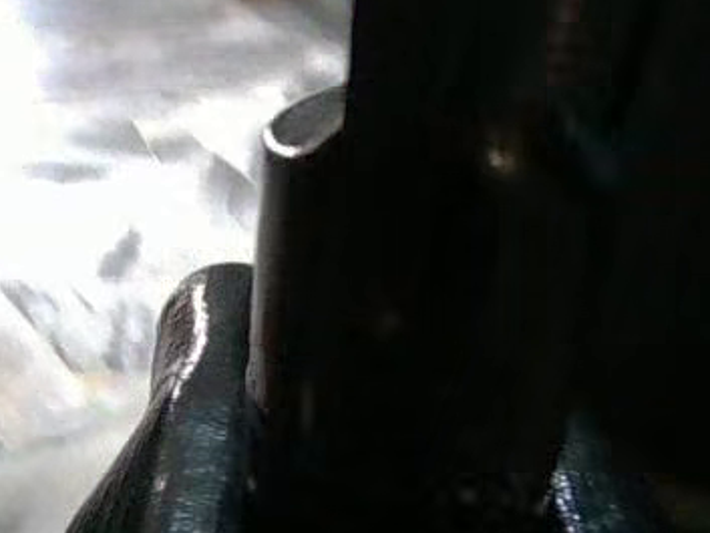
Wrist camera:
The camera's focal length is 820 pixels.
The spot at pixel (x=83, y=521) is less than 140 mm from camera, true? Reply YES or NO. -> YES
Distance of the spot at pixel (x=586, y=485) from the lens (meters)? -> Estimated at 0.062 m.
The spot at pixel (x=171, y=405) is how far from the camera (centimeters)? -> Estimated at 6.6 cm.
